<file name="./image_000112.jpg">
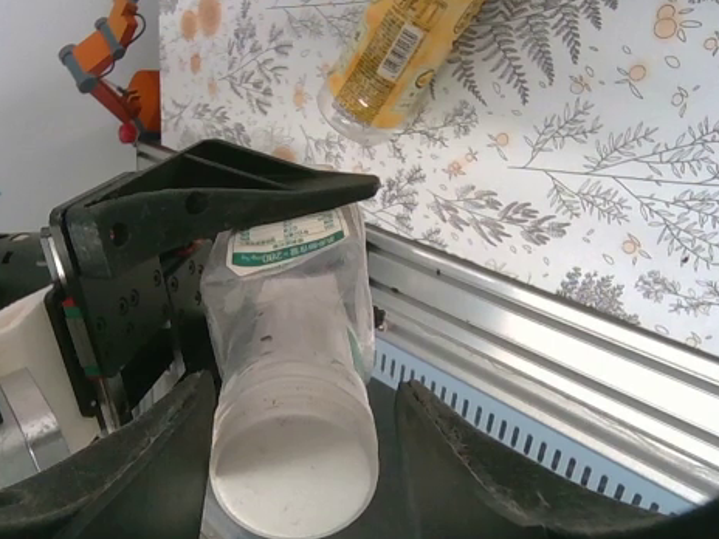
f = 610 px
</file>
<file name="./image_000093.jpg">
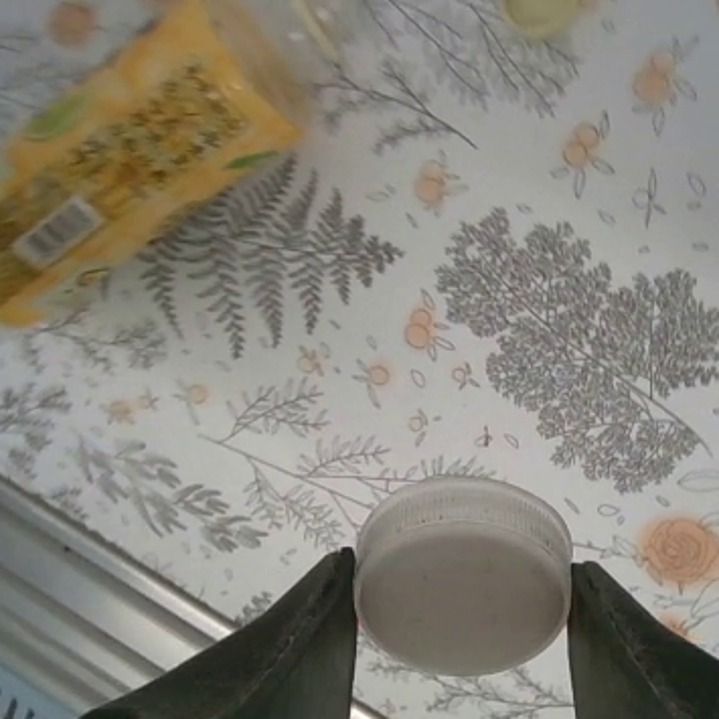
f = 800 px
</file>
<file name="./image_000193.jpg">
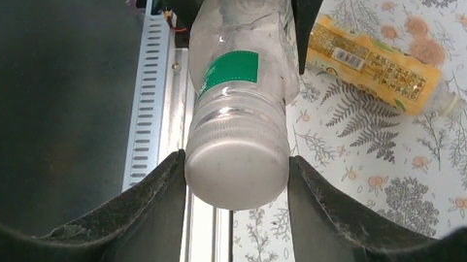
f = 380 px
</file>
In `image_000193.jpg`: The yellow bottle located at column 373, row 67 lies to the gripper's right.
